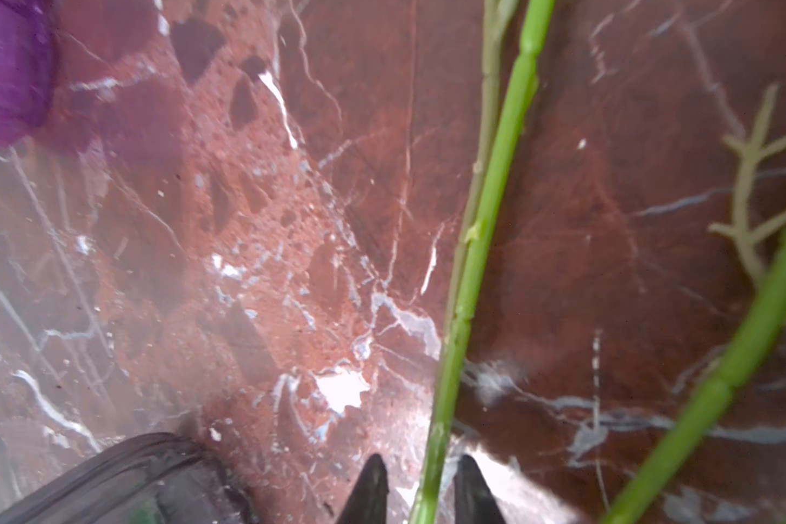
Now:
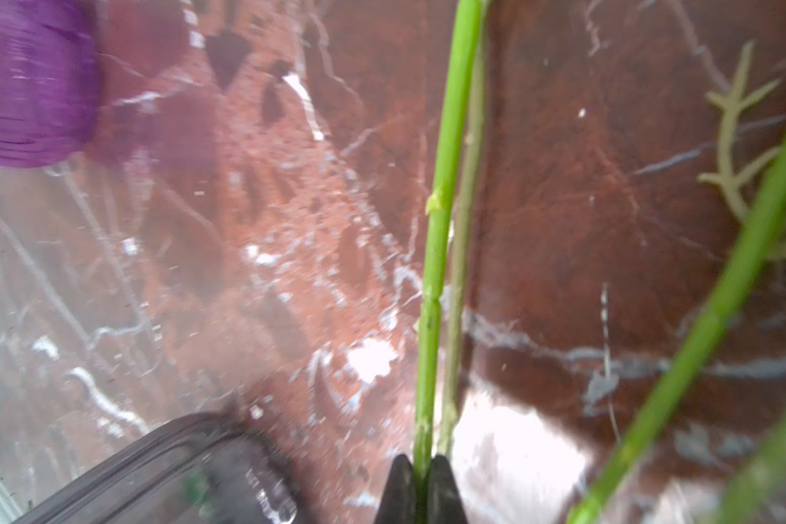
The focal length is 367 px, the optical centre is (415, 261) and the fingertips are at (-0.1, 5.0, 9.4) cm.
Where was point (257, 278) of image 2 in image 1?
[221, 291]
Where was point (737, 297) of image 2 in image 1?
[750, 365]
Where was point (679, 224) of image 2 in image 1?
[680, 273]
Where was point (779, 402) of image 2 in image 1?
[778, 472]
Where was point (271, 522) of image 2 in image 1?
out of view
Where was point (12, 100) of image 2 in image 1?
out of view
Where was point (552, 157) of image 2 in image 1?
[547, 188]
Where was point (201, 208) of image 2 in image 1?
[161, 210]
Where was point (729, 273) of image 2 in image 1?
[741, 338]
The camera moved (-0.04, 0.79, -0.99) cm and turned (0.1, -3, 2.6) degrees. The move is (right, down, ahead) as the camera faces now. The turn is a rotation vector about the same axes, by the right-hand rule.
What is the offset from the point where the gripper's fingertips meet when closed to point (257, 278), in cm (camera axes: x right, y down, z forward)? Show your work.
In image 1: (221, 291)
Lens distortion: small
Corrected for the turn = (221, 291) rotated by (-0.1, 3, -2.6) degrees = (246, 299)
Parallax in y = 299 − 278 = 21 px
Pixels from centre = 299 − 261 = 38 px
Depth = (focal length × move down − pixels from centre × move ahead) ÷ parallax = (367 × 0.79 − 38 × (-0.99)) ÷ 21 = (289.93 − (-37.62)) ÷ 21 = 327.55 ÷ 21 = 15.6 cm
Right of the camera = (x − centre x) × depth ÷ focal length = (257 − 415) × 15.6 ÷ 367 = -6.7 cm
Down from the camera = (y − centre y) × depth ÷ focal length = (278 − 261) × 15.6 ÷ 367 = 0.7 cm
Offset = (right, down, depth) − fingertips = (-6.7, 0.7, 15.6) − (-0.1, 5.0, 9.4) = (-6.6, -4.3, 6.2) cm
Between the fingers? no
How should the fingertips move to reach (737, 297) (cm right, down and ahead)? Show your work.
In image 1: (750, 365)
Lens distortion: small
Corrected for the turn = (750, 365) rotated by (-0.1, 3, -2.6) degrees = (792, 355)
Parallax in y = 355 − 297 = 58 px
Pixels from centre = 355 − 261 = 94 px
Depth = (focal length × move down − pixels from centre × move ahead) ÷ parallax = (367 × 0.79 − 94 × (-0.99)) ÷ 58 = (289.93 − (-93.06)) ÷ 58 = 382.99 ÷ 58 = 6.6 cm
Right of the camera = (x − centre x) × depth ÷ focal length = (737 − 415) × 6.6 ÷ 367 = 5.8 cm
Down from the camera = (y − centre y) × depth ÷ focal length = (297 − 261) × 6.6 ÷ 367 = 0.6 cm
Offset = (right, down, depth) − fingertips = (5.8, 0.6, 6.6) − (-0.1, 5.0, 9.4) = (5.9, -4.4, -2.8) cm
Between the fingers? no
